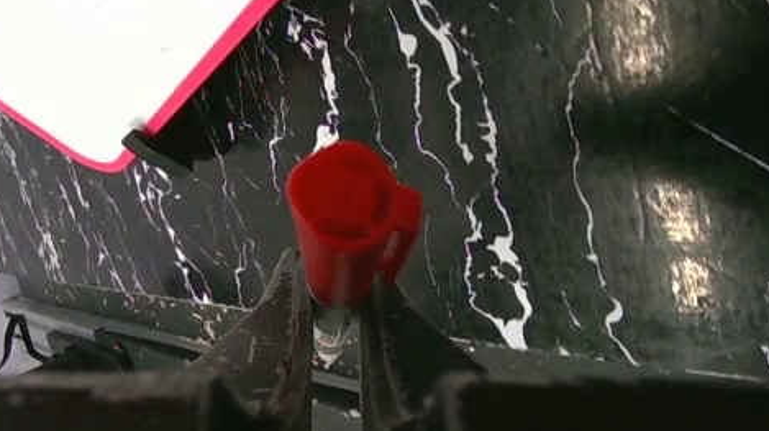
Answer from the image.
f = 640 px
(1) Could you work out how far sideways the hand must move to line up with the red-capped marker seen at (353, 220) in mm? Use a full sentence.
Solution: I need to move sideways to line up with the red-capped marker seen at (353, 220), and the move is 2 millimetres right.
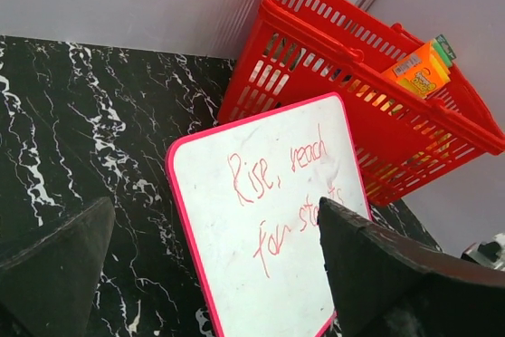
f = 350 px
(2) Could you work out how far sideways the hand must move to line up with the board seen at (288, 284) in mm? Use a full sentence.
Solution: I need to move sideways to line up with the board seen at (288, 284), and the move is 82 millimetres right.
